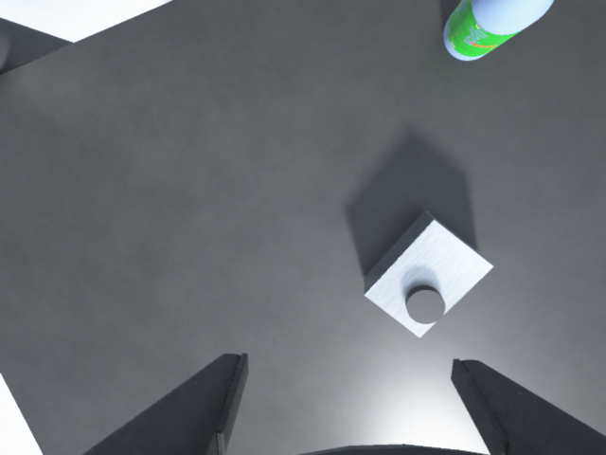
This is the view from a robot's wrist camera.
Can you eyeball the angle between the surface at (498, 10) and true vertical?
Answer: 22°
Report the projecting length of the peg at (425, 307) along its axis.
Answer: 1.1 cm
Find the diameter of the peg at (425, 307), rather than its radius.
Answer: 3.6 cm
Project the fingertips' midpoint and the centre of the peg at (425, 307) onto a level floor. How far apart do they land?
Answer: 11.2 cm
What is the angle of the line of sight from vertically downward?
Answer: 17°
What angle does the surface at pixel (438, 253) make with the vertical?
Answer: 90°
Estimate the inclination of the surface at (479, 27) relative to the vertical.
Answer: 0°
